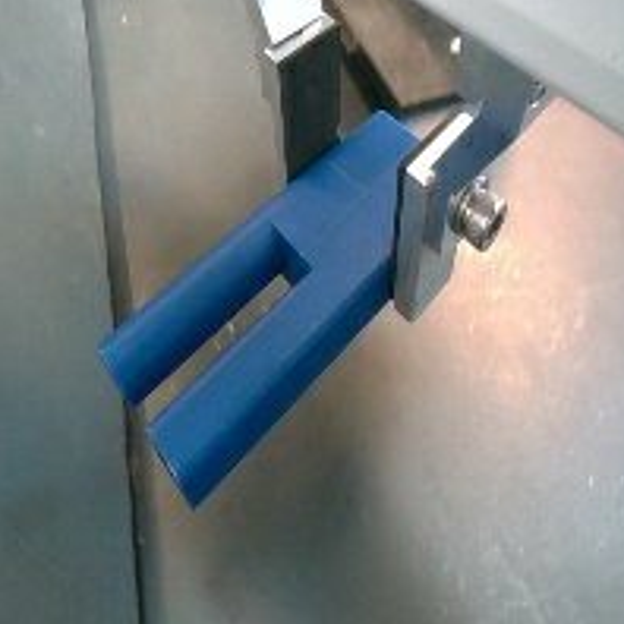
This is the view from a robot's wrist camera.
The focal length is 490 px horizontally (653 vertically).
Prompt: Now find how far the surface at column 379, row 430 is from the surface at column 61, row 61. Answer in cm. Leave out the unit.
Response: 20.9

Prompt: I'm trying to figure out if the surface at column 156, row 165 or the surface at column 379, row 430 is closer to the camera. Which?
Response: surface at column 379, row 430

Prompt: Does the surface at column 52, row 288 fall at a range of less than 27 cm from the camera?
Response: yes

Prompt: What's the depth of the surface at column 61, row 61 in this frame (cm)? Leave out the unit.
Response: 25.0

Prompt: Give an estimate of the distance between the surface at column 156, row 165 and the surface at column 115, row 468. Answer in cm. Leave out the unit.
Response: 12.9

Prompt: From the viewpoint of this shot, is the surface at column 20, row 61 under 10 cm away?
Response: no

